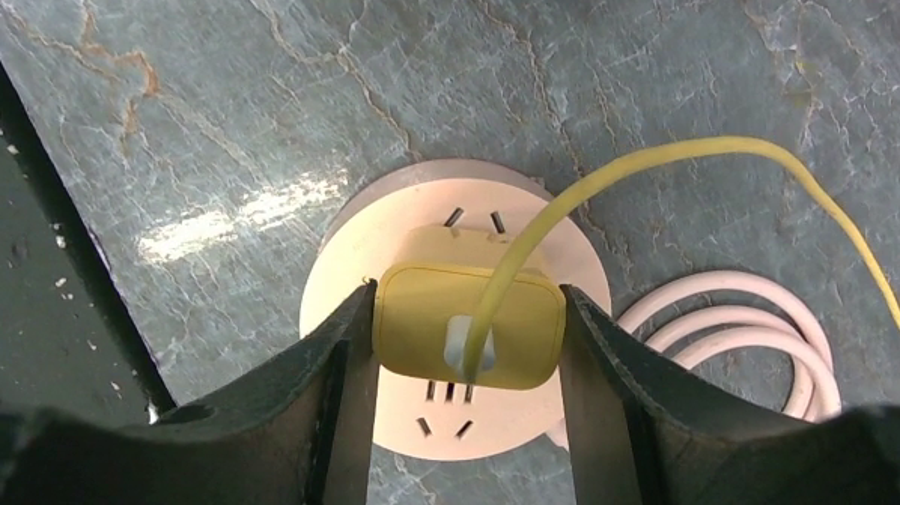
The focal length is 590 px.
Compute the distance between the fingertips and the yellow plug. No need to be exact. Around 0.02 m to the yellow plug.
